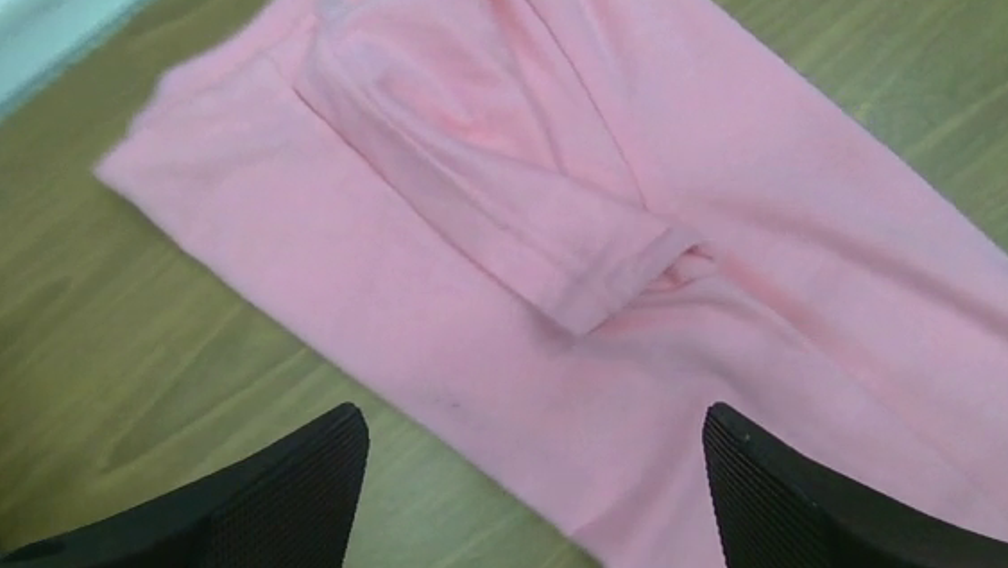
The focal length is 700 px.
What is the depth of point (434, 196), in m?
0.29
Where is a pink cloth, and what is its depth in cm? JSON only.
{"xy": [493, 162], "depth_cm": 28.7}
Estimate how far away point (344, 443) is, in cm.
13.5
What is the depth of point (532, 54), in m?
0.28
